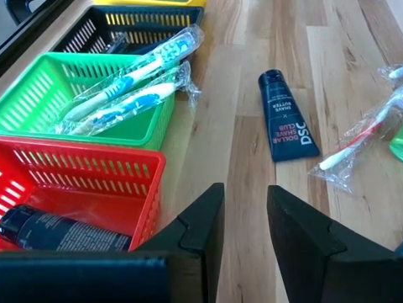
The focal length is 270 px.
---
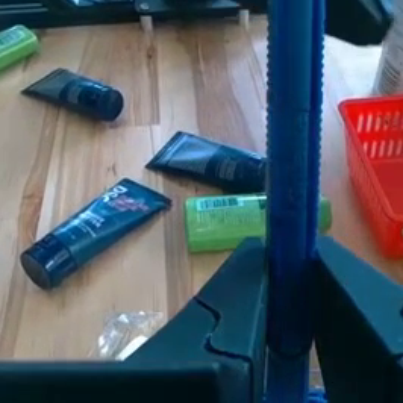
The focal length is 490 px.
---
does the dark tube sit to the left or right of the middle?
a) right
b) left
b
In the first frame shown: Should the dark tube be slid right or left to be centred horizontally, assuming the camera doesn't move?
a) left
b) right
a
